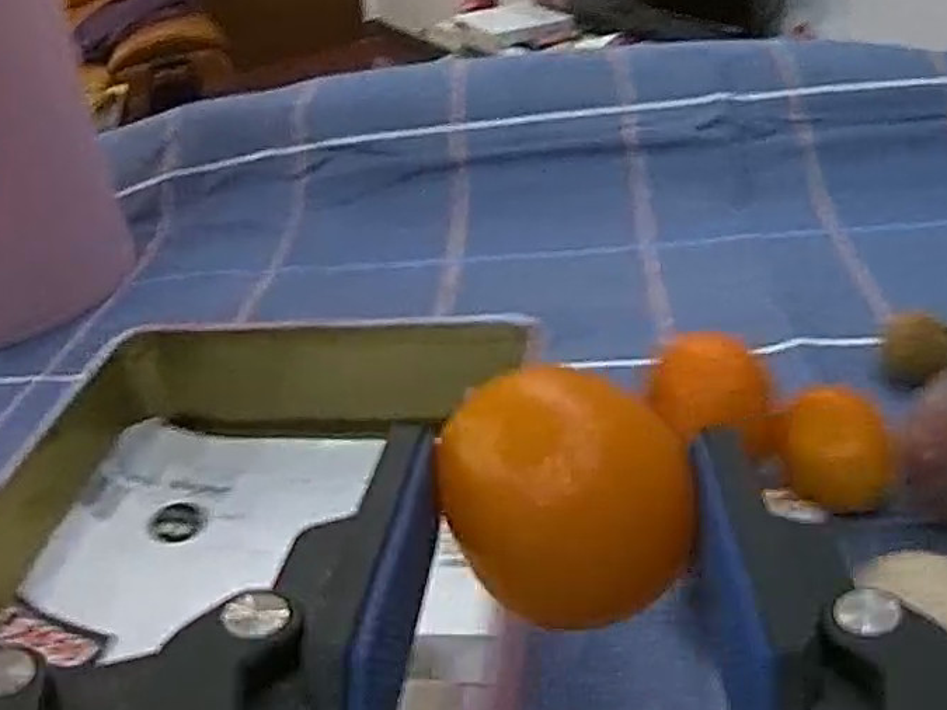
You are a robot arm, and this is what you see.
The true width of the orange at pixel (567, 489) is 3.3 centimeters.
